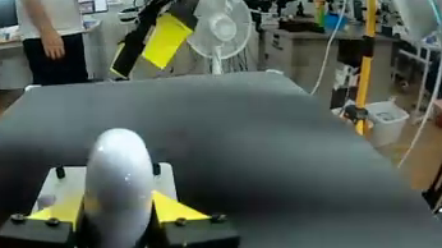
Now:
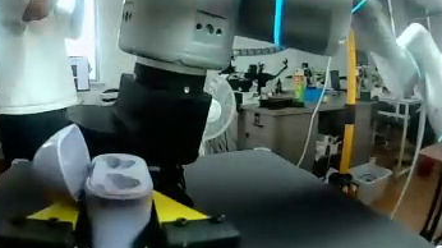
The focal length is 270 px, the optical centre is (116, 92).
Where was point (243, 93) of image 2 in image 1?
[262, 14]
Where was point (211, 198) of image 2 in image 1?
[214, 118]
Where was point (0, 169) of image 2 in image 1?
hidden
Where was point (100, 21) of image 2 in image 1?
out of view
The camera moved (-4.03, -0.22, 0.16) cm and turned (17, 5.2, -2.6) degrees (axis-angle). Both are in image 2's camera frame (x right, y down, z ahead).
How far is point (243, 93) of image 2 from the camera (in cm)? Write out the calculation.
Match in image 1: (262, 14)
Lens distortion: too large to triangulate
Estimated depth ≈ 174.9 cm
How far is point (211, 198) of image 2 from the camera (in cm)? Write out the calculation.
Match in image 1: (214, 118)
Lens distortion: too large to triangulate
Estimated depth ≈ 41.6 cm
